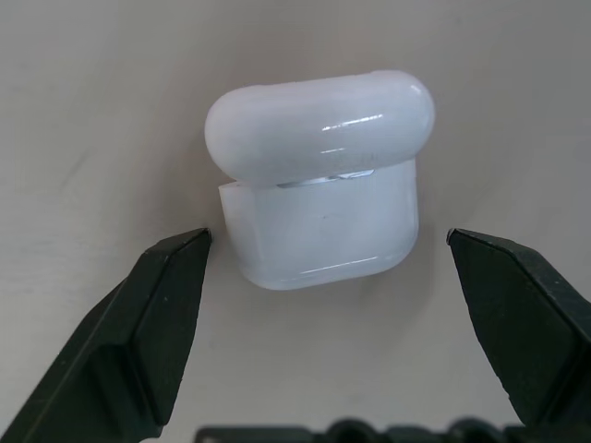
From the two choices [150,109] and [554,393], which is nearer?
[554,393]

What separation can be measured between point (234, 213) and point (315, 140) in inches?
0.98

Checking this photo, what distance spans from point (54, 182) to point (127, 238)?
23mm

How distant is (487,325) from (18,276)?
119mm

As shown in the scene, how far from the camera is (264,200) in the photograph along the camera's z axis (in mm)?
82

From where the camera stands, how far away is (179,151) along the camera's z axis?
93 mm

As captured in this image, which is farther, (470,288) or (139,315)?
(470,288)

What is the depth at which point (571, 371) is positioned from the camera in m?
0.061

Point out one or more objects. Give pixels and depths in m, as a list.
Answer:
- case (318, 185): 0.081 m

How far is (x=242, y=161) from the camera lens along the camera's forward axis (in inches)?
2.91

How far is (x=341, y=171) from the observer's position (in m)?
0.079

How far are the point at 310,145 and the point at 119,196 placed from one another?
2.09 inches

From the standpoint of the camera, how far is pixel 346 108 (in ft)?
0.243

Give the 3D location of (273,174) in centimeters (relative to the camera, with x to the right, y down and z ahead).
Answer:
(-0.5, -1.0, 7.7)

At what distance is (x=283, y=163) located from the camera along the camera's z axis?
7.5 centimetres

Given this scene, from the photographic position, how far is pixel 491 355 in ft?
0.264

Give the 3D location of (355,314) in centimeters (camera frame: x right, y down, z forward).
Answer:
(1.6, 2.5, 9.8)
